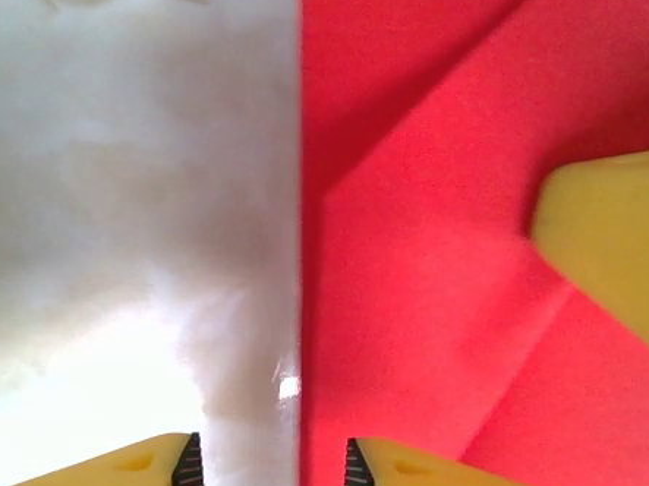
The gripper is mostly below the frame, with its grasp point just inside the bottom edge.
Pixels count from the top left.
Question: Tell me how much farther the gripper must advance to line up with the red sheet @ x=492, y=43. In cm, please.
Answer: 3.8 centimetres forward.

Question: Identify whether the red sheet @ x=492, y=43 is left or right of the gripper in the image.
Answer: I'm going with right.

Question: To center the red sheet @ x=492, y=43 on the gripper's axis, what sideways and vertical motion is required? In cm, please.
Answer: Move 3.8 centimetres right and 6.1 centimetres up.

